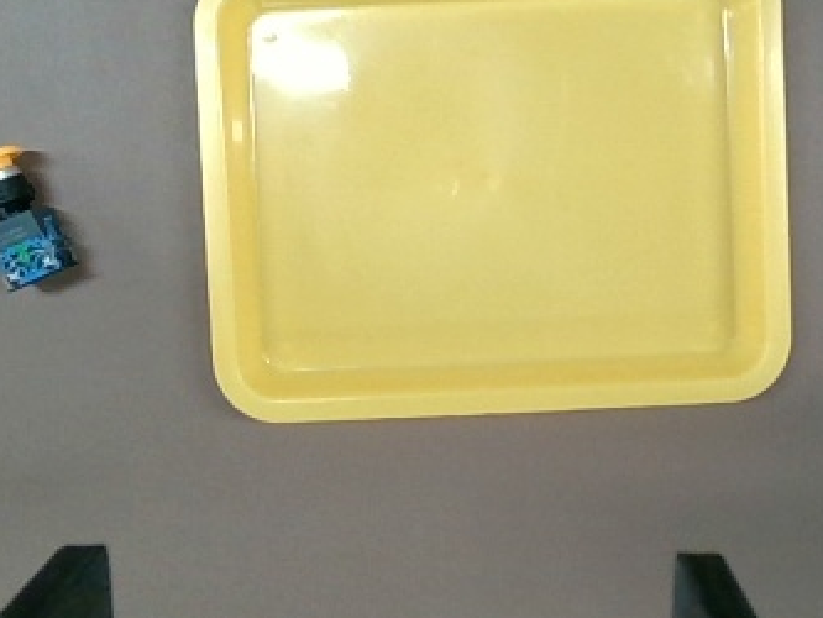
(1) which direction should the robot hand go, and how much, to face the yellow tray at x=485, y=184 straight on
Give it in inches. Format: JSON Count left and down as positive.
Solution: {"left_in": -1.0, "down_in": -1.4}
(2) Going 8 in along the direction the fingers point: short of the yellow tray at x=485, y=184 still? Format: JSON
Solution: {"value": true}
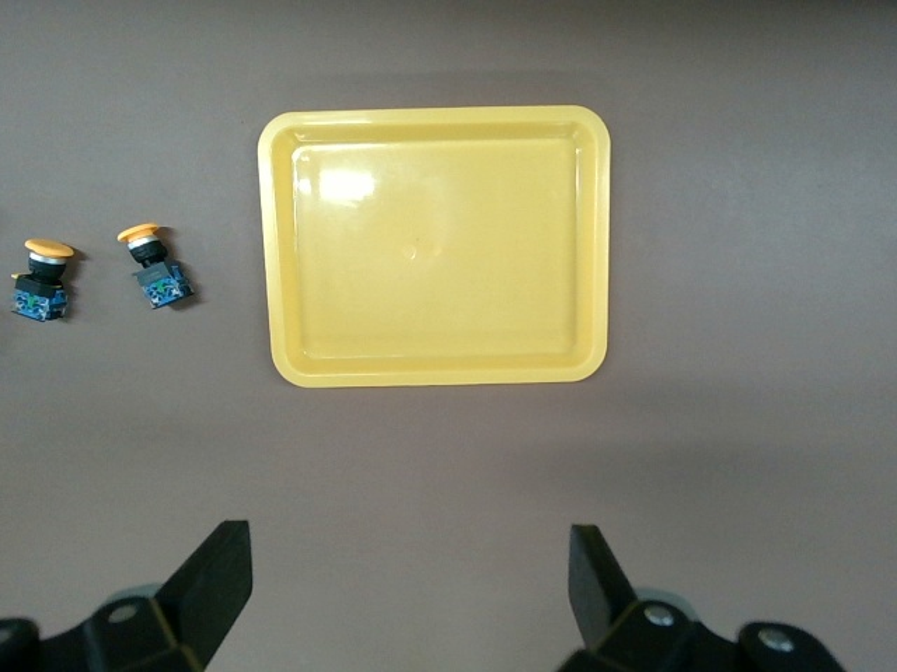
(3) Going 7 in along the direction the fingers point: short of the yellow tray at x=435, y=364 still? Format: JSON
Solution: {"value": true}
